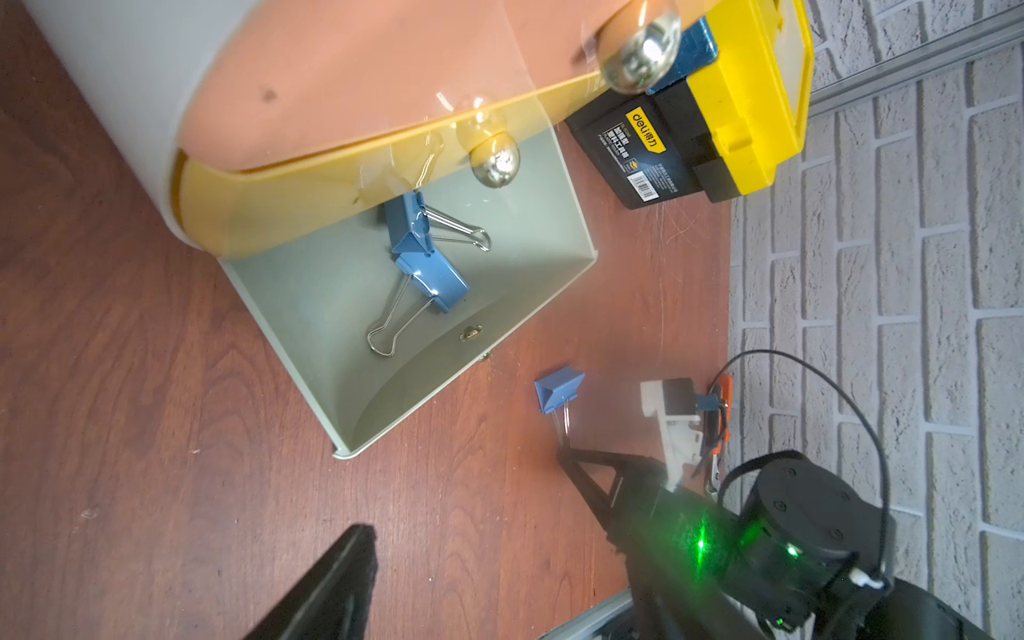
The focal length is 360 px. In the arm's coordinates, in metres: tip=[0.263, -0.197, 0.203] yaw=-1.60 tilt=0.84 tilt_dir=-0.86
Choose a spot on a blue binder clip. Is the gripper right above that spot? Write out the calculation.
Blue binder clip: at (428, 270)
Where the gripper would land: (324, 420)
Gap right in the image ≈ 0.056 m
Gap up in the image ≈ 0.097 m
Image right, in the arm's axes = (cos(yaw), sin(yaw)) = (cos(-1.60), sin(-1.60)) = (-0.029, -1.000)
Image up, in the arm's axes = (-sin(yaw), cos(yaw)) = (1.000, -0.029)
Move = gap right × image right + gap up × image up = 0.056 × (-0.029, -1.000) + 0.097 × (1.000, -0.029) = (0.095, -0.059) m
Target = tip + move = (0.263, -0.197) + (0.095, -0.059) = (0.358, -0.256) m
Length of the move = √(0.095² + (-0.059)²) = 0.112 m
Lined up (within 0.02 m)? 0.112 ≥ 0.02, so no
